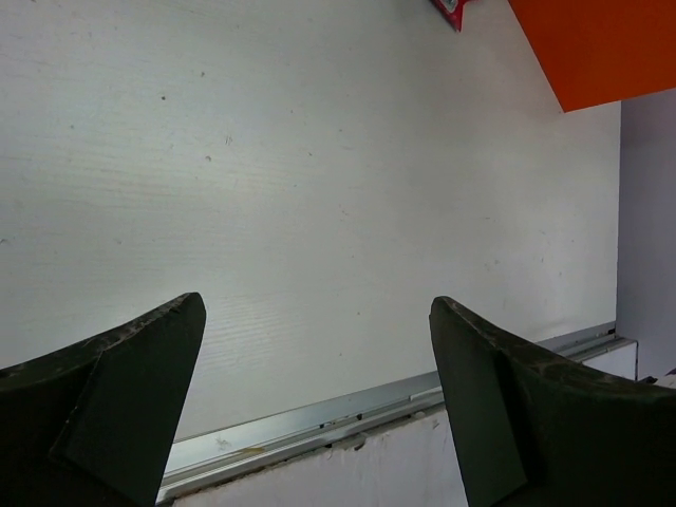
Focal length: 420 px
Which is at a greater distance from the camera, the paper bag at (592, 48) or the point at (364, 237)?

The paper bag at (592, 48)

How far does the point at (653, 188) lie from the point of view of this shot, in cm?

65.8 centimeters

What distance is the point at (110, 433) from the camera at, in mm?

89 millimeters

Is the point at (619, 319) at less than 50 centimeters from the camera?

No

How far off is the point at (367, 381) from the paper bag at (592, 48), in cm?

44.2 centimeters

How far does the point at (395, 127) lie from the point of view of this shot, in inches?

14.8 inches

